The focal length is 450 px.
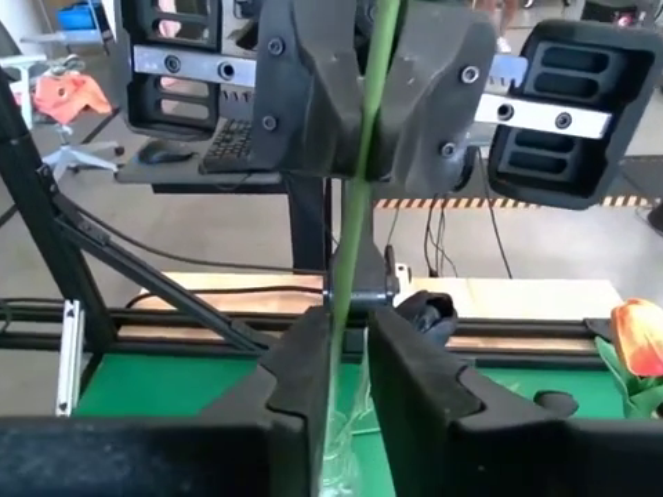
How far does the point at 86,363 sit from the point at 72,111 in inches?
88.94

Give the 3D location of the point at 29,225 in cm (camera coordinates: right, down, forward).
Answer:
(-34.2, -2.6, 48.5)

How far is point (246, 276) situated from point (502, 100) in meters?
0.628

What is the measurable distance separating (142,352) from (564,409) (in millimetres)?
548

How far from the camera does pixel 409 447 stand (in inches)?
2.98

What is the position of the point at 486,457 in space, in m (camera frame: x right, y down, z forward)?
(0.017, 0.023, 0.050)

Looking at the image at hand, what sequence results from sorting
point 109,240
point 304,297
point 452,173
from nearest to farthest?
point 452,173, point 109,240, point 304,297

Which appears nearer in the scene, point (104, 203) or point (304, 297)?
point (304, 297)

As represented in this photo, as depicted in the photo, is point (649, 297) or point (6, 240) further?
point (6, 240)

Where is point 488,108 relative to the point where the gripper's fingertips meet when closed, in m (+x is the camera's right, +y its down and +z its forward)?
(0.051, -0.069, 0.053)

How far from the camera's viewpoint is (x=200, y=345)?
620 millimetres

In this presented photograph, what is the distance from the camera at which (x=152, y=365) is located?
60.9 centimetres

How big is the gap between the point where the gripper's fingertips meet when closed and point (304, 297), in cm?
60.1

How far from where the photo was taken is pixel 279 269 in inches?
30.31

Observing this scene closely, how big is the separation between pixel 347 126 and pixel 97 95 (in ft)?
9.686

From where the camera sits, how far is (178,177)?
2.995 ft

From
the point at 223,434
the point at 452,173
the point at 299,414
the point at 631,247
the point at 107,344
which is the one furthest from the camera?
the point at 631,247

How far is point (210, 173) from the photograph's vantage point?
91.0 cm

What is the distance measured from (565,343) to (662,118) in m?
3.597

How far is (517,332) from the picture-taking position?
639 mm

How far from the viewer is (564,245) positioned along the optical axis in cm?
227.7

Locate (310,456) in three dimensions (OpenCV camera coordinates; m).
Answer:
(-0.003, 0.029, 0.063)

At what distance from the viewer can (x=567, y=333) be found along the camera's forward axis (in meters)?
0.636

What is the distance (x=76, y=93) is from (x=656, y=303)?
304.8 cm

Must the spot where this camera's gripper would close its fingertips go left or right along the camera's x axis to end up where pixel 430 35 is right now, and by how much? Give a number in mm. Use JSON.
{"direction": "right", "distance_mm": 24}

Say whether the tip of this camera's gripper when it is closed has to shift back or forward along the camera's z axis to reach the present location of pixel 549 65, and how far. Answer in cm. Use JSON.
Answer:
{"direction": "forward", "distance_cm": 5.4}
